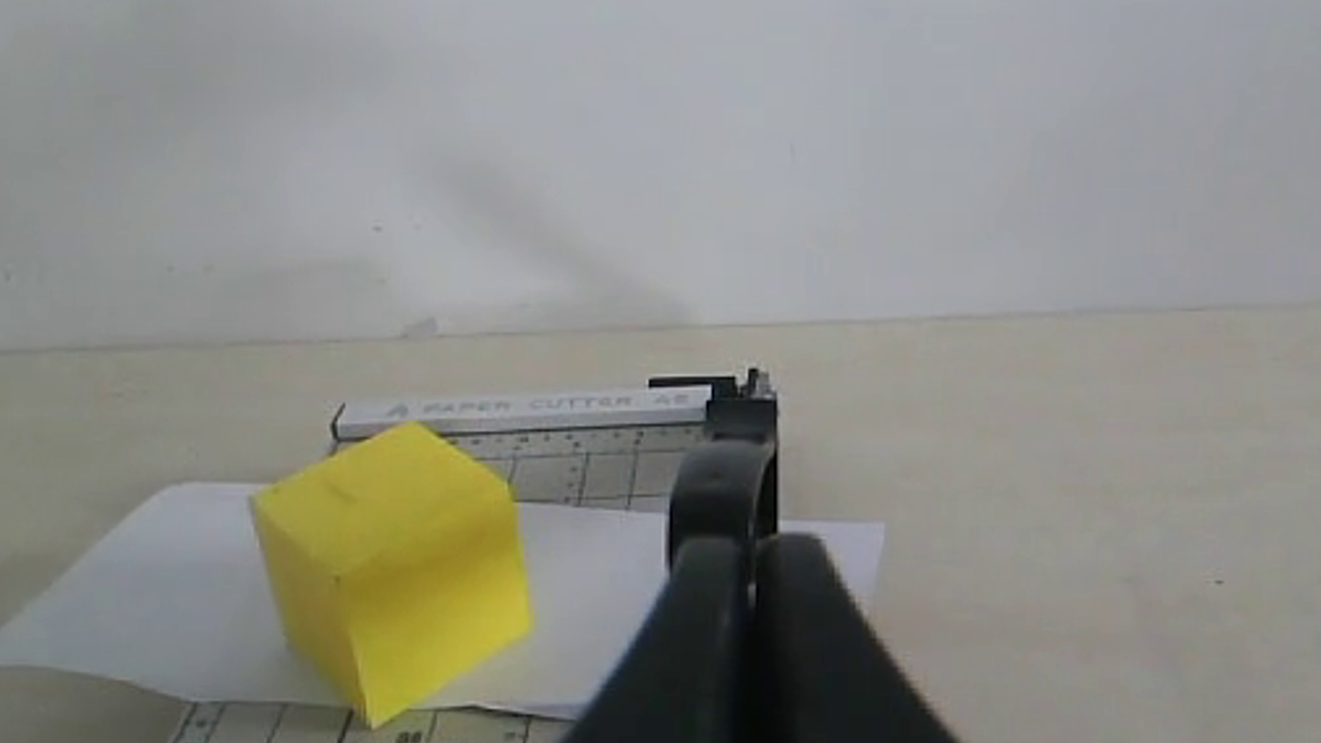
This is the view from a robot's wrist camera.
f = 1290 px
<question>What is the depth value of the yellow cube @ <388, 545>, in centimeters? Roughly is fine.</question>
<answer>The depth is 40 cm.</answer>
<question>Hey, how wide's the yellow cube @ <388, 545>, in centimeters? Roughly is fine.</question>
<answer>Roughly 9 cm.</answer>
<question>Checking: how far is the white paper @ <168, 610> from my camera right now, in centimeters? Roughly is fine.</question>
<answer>Estimated at 47 cm.</answer>
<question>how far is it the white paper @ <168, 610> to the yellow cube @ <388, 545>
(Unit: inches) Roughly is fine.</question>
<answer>Just about 5 in.</answer>
